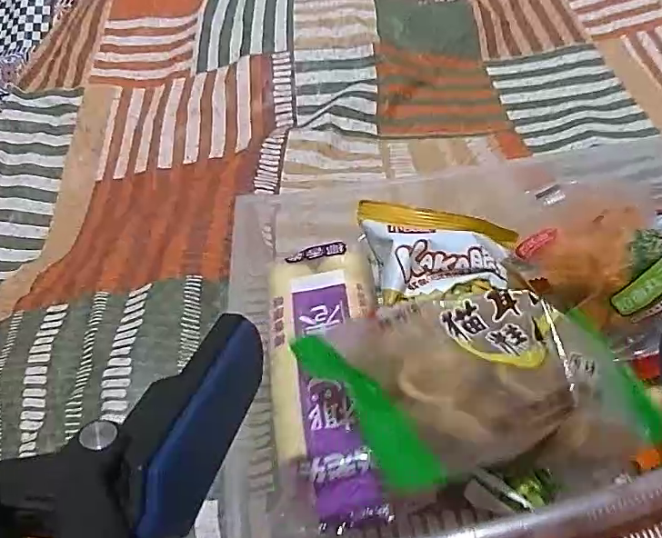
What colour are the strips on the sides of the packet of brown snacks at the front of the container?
The strips are bright green.
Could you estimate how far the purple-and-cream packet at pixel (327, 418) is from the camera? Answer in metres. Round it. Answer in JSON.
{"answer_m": 0.18}
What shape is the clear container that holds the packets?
It looks rectangular.
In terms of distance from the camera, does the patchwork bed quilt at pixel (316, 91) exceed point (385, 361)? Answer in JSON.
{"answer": true}
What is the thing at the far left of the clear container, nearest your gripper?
A packaged snack
